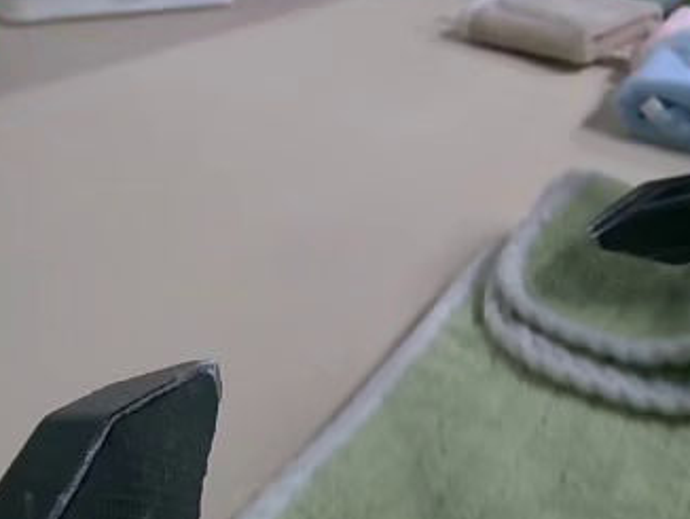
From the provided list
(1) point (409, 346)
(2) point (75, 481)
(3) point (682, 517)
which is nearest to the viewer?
(2) point (75, 481)

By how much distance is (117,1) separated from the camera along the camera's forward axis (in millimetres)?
687

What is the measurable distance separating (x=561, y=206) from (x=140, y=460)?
28.9cm

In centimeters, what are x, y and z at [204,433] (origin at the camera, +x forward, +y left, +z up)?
(10.2, 1.7, -2.1)

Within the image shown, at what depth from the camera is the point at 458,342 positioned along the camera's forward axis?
287mm

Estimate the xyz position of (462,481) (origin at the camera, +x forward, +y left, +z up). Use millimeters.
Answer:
(224, -32, -62)

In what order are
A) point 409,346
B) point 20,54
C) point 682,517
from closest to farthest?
point 682,517, point 409,346, point 20,54

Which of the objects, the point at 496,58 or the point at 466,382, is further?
the point at 496,58

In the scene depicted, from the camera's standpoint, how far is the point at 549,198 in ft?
1.147

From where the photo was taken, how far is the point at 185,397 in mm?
96

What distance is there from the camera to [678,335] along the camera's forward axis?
0.922 ft

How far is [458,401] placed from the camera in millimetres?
257

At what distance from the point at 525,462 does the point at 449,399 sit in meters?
0.035

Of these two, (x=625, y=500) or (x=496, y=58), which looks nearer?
(x=625, y=500)

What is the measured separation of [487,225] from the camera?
0.380 metres

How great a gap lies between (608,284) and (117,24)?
0.501 metres

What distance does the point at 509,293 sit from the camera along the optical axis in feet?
0.961

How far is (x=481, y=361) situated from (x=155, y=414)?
0.660 feet

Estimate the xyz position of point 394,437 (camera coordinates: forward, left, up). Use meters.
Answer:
(0.241, -0.015, -0.052)

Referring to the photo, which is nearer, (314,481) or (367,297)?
(314,481)

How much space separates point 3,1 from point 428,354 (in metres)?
0.510

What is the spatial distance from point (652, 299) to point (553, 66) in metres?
0.388

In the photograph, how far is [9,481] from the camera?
0.071m
